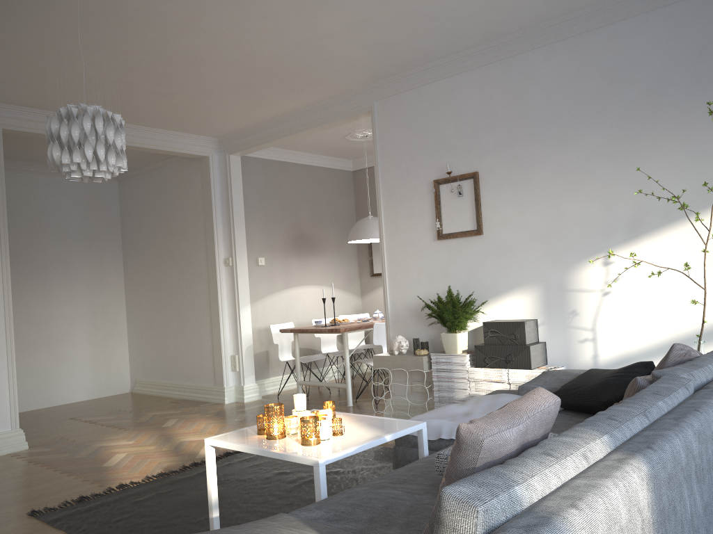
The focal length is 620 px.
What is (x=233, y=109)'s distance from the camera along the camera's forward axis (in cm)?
552

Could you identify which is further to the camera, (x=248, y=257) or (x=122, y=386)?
(x=122, y=386)

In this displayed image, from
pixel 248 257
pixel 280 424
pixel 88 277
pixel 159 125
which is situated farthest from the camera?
pixel 88 277

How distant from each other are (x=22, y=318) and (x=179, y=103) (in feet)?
11.1

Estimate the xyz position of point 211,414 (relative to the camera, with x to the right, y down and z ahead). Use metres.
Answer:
(-1.40, 1.32, 5.93)

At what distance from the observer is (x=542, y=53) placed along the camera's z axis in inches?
165

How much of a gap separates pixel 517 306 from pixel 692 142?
1.50 meters

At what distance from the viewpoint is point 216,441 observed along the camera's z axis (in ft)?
8.70

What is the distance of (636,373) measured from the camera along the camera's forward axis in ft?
9.63

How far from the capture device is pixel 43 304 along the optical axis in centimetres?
707

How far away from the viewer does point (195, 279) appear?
6777mm

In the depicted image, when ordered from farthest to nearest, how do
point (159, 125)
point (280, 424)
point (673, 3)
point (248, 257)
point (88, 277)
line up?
point (88, 277) → point (248, 257) → point (159, 125) → point (673, 3) → point (280, 424)

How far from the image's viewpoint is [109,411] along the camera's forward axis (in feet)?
21.2

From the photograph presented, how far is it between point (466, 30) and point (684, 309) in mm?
2253

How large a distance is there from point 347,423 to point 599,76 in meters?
2.76

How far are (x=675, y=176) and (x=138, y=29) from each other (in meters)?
3.36

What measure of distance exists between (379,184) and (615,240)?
1.99 meters

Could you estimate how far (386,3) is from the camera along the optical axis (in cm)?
365

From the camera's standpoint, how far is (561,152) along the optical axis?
13.6ft

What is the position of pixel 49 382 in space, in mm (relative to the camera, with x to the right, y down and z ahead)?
(-3515, 1206, 7059)

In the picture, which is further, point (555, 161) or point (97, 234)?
point (97, 234)

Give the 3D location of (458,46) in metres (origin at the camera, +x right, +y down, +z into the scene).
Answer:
(0.73, -1.64, 4.39)

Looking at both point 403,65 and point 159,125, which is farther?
point 159,125
